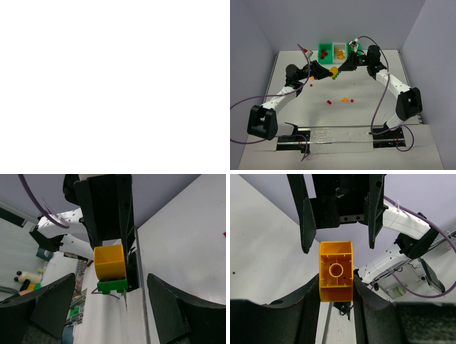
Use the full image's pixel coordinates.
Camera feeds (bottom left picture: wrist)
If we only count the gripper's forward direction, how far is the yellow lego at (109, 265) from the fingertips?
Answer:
0.2 inches.
